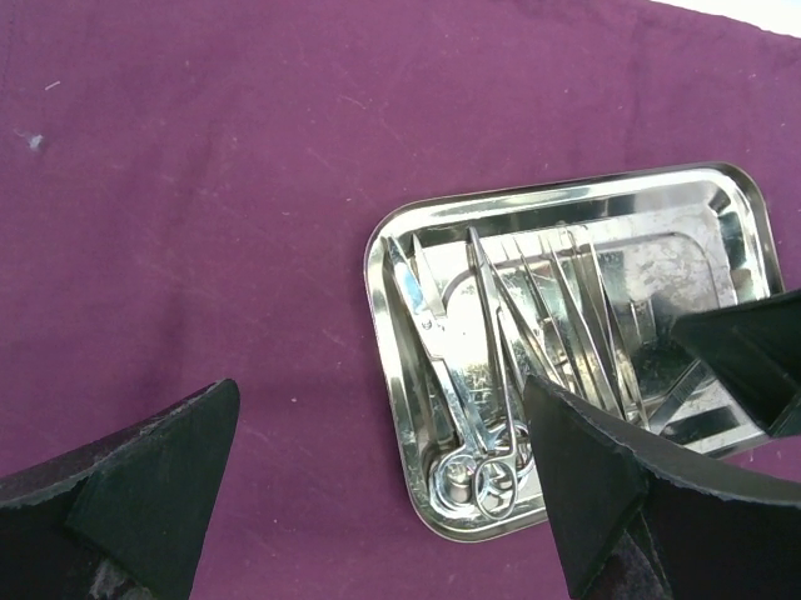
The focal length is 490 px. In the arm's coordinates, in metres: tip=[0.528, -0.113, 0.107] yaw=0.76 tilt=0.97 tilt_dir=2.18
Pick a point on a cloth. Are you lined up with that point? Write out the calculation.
Cloth: at (207, 155)
Spot straight below the gripper: (350, 375)
Offset right in the picture ≈ -0.068 m
Offset up in the picture ≈ 0.102 m
Picture right, in the arm's axes = (cos(yaw), sin(yaw)) = (cos(0.76), sin(0.76)) = (0.725, 0.689)
Picture up, in the arm's axes = (-sin(yaw), cos(yaw)) = (-0.689, 0.725)
Move = offset right × picture right + offset up × picture up = -0.068 × (0.725, 0.689) + 0.102 × (-0.689, 0.725) = (-0.120, 0.027) m
Target = tip + move = (0.528, -0.113) + (-0.120, 0.027) = (0.408, -0.086) m
Distance to move = √((-0.120)² + 0.027²) = 0.123 m
Lined up (within 0.02 m)? 0.123 ≥ 0.02, so no
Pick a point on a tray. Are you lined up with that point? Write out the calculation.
Tray: at (680, 240)
Spot straight below the gripper: (350, 375)
Offset right in the picture ≈ 0.191 m
Offset up in the picture ≈ 0.076 m
Picture right, in the arm's axes = (cos(yaw), sin(yaw)) = (cos(0.76), sin(0.76)) = (0.725, 0.689)
Picture up, in the arm's axes = (-sin(yaw), cos(yaw)) = (-0.689, 0.725)
Move = offset right × picture right + offset up × picture up = 0.191 × (0.725, 0.689) + 0.076 × (-0.689, 0.725) = (0.086, 0.187) m
Target = tip + move = (0.528, -0.113) + (0.086, 0.187) = (0.614, 0.074) m
Distance to move = √(0.086² + 0.187²) = 0.206 m
Lined up (within 0.02 m)? 0.206 ≥ 0.02, so no
